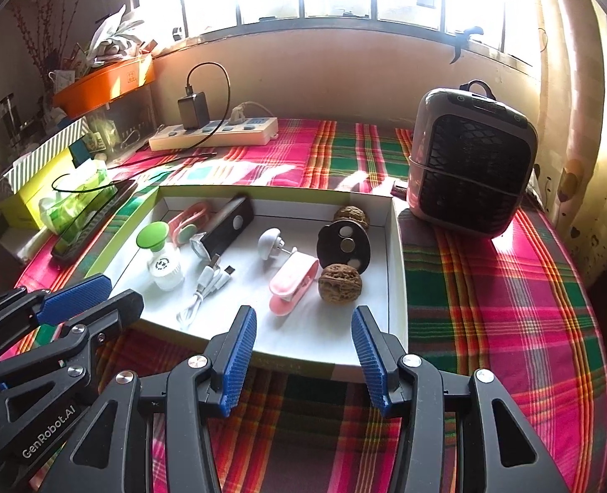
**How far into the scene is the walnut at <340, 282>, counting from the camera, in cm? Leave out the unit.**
16.5

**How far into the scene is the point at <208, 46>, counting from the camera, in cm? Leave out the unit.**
41.3

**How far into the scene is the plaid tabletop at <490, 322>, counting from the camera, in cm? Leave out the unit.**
15.7

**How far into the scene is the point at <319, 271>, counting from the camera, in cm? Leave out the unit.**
20.1

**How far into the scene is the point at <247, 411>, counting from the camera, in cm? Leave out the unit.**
12.9

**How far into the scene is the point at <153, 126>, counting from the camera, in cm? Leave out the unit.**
52.5

